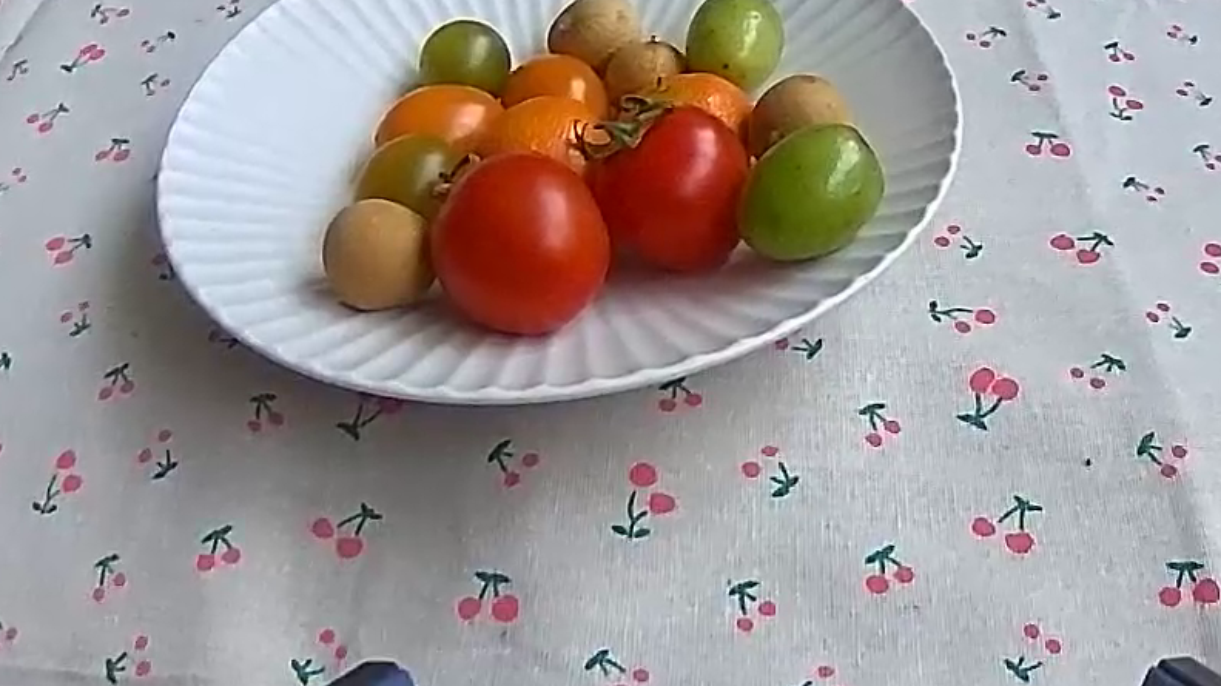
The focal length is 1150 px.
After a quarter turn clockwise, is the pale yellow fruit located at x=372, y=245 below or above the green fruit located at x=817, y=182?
above
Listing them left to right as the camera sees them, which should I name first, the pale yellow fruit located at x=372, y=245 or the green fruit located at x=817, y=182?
the pale yellow fruit
